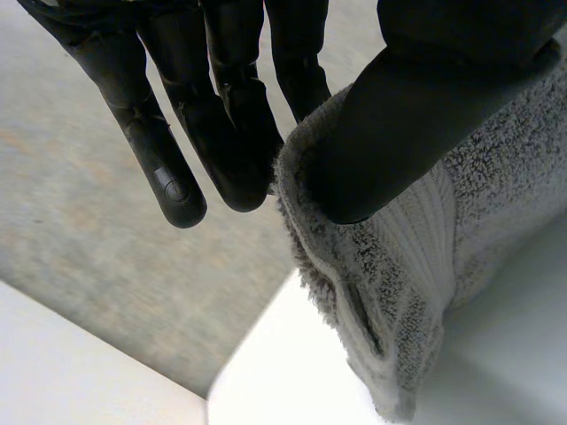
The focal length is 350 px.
[INFO] pixel (233,300) distance to camera: 75.3 centimetres.
[INFO] d_depth(pixel (323,65), pixel (39,376)): 28.3 centimetres.
[INFO] pixel (10,274) depth from viewpoint: 64.1 centimetres.
[INFO] distance from pixel (28,176) to pixel (10,274): 18.7 centimetres.
[INFO] pixel (24,19) z-depth: 62.1 centimetres.
